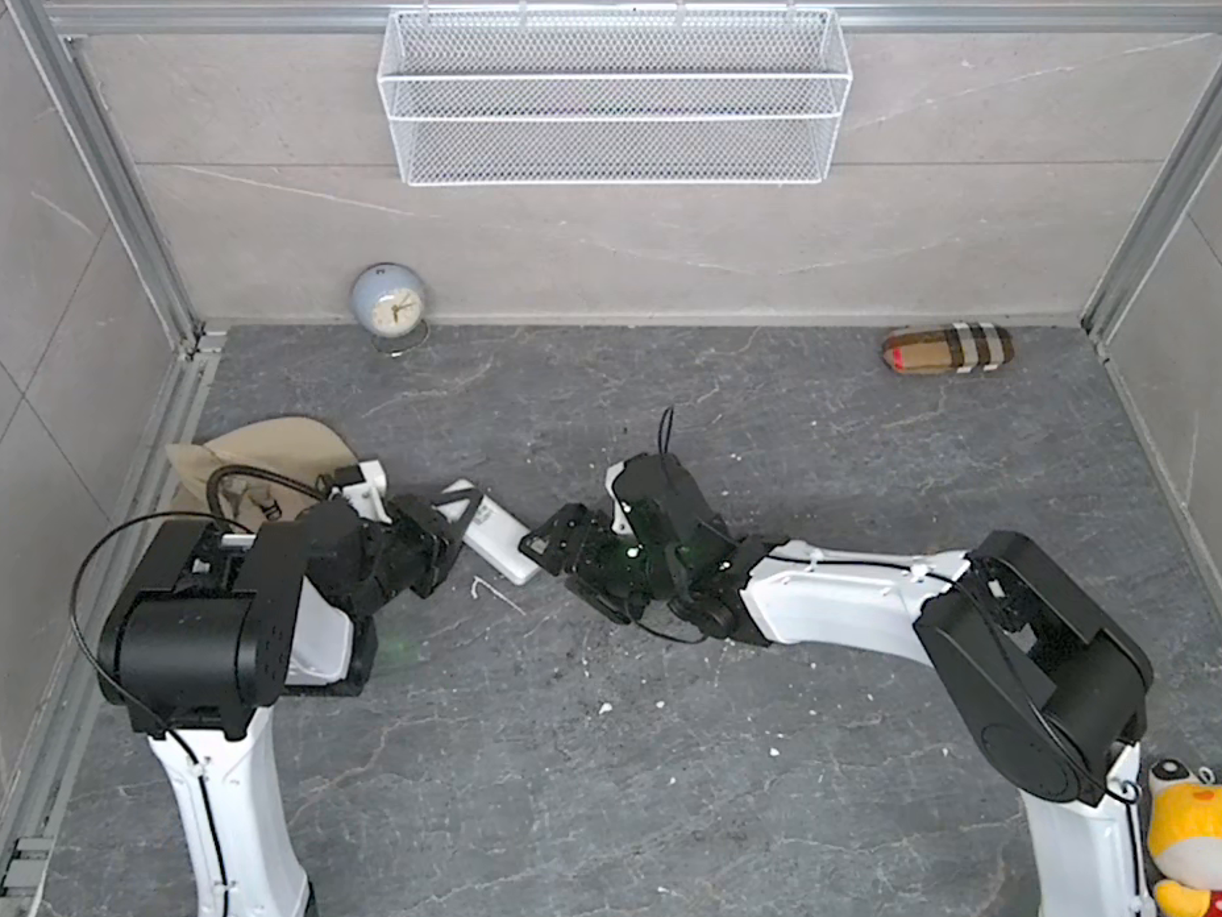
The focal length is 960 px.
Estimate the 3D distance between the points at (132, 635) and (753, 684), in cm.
58.0
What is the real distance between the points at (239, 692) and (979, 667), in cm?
41.1
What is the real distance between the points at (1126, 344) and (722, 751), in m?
0.785
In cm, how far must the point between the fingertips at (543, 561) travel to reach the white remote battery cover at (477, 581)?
9.6
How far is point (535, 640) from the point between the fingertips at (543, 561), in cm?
8.3
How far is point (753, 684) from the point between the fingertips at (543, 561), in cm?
23.5
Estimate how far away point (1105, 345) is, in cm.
127.1
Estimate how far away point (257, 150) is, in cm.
106.6
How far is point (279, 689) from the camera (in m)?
0.585
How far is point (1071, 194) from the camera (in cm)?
111.2
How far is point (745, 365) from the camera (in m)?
1.194
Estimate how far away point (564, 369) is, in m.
1.187
